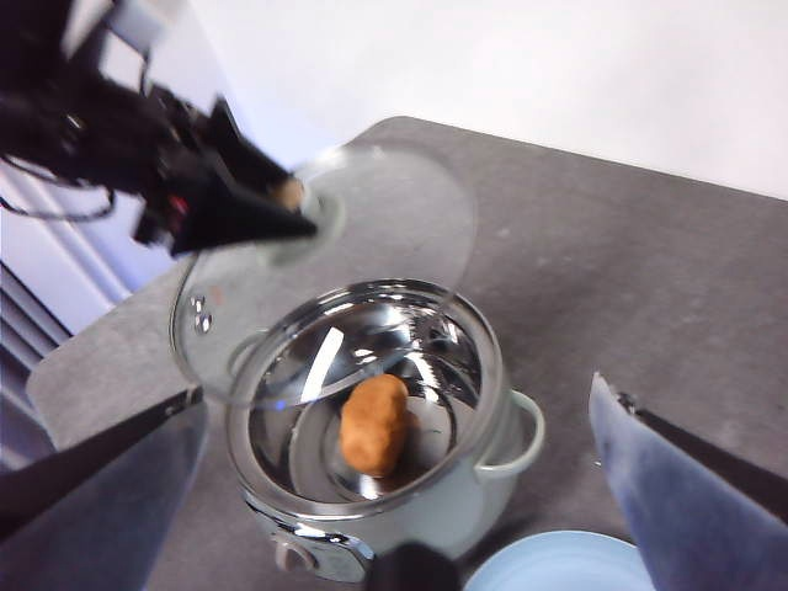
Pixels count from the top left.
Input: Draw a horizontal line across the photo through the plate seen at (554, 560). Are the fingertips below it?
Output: No.
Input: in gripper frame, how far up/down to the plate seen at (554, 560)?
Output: 11.2in down.
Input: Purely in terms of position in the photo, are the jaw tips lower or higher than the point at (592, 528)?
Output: Higher.
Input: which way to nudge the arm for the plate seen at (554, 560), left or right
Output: Right!
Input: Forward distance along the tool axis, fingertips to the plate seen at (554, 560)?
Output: About 8.6in.
